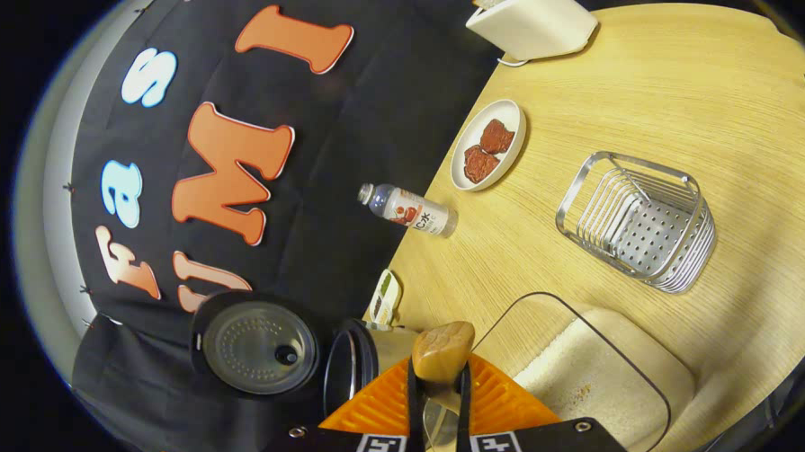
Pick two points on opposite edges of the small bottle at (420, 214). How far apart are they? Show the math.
Real size ~ 19.0 cm
Opposite edges: (360, 190), (454, 228)
Size in the image = sqrt((454 - 360)**2 + (228 - 190)**2) = 101 px
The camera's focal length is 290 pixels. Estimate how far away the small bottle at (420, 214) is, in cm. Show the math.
Depth = focal length * real size / size in the image = 290 * 19.0 / 101 = 54.6 cm
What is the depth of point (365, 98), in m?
0.624
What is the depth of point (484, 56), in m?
0.643
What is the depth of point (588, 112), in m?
0.327
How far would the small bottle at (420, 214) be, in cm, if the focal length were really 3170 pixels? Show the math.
Depth = focal length * real size / size in the image = 3170 * 19.0 / 101 = 596.3 cm
